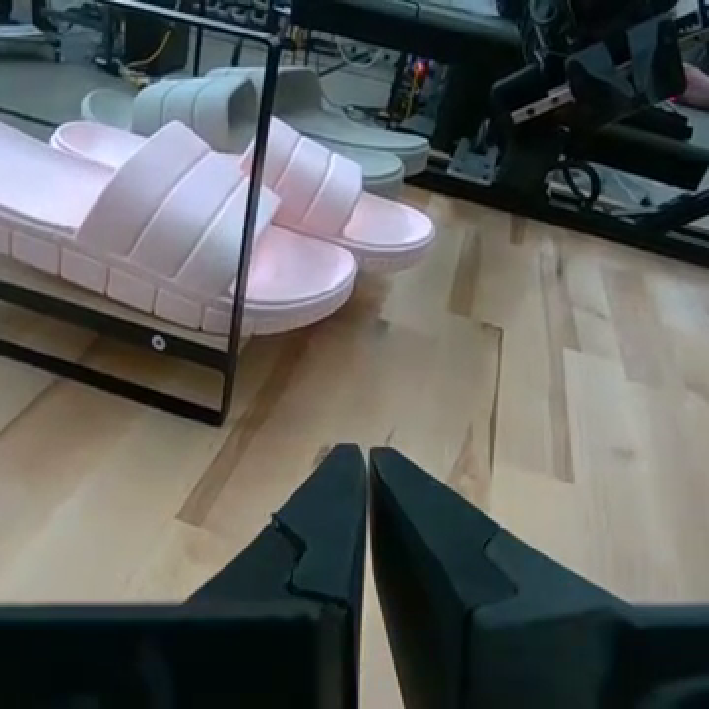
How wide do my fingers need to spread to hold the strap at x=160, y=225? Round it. 6 cm
